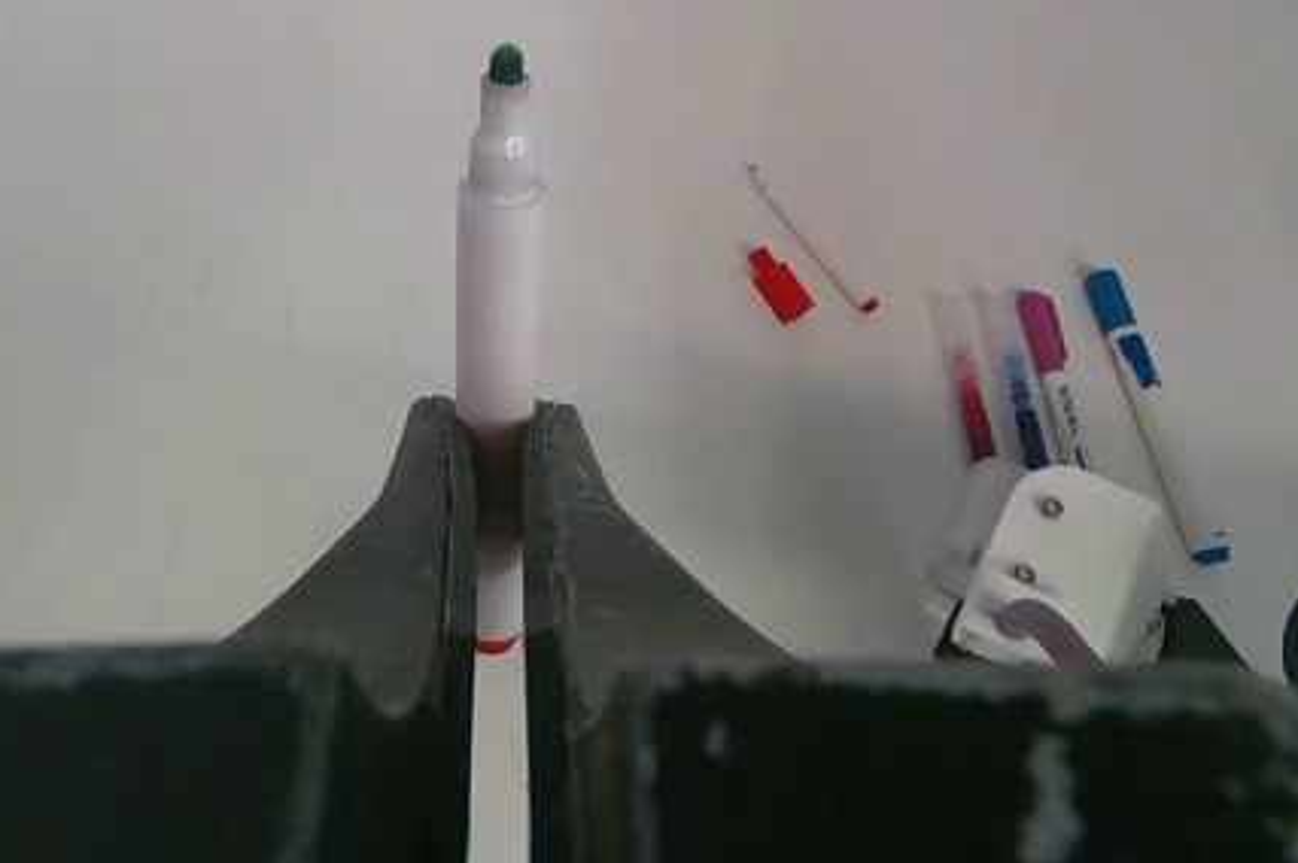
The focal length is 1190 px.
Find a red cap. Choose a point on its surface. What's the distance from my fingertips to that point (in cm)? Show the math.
Where the fingertips would meet: pixel (496, 433), depth: about 14.9 cm
Red cap: pixel (779, 284), depth: about 50.6 cm
Forward = object depth - fingertip depth = 50.6 - 14.9 = 35.7 cm
Right of the fingertips: about 11.6 cm
Down from the fingertips: about -1.9 cm
Total distance = sqrt(forward^2 + right^2 + down^2) = sqrt(35.7^2 + 11.6^2 + (-1.9)^2) = 37.6 cm
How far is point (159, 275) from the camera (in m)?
0.428
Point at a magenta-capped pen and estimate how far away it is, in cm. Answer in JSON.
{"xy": [1035, 305], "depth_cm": 55.2}
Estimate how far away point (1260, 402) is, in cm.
57.9
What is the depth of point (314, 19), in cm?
50.5
